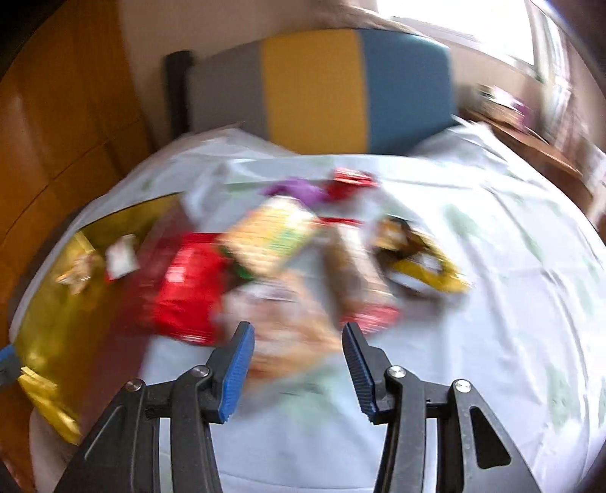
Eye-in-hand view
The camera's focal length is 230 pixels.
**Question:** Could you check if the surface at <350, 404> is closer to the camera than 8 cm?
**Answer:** no

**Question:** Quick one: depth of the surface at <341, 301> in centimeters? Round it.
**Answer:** 18 cm

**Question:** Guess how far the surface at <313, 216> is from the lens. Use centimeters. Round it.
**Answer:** 24 cm

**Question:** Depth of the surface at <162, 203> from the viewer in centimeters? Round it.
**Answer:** 26 cm

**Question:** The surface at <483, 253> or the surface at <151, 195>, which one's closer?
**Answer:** the surface at <483, 253>

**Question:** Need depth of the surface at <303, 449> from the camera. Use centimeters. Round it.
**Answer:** 11 cm

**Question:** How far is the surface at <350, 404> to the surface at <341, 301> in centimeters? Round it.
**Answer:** 8 cm

